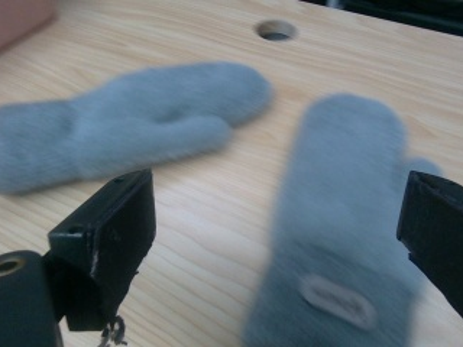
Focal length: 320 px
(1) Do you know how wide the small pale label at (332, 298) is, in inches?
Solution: About 0.6 inches.
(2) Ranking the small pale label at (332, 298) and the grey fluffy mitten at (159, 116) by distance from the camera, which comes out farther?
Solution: The grey fluffy mitten, I'd say.
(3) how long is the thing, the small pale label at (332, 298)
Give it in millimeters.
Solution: About 41 millimeters.
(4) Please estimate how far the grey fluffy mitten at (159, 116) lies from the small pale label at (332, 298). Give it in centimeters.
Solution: The distance is about 17.5 centimeters.
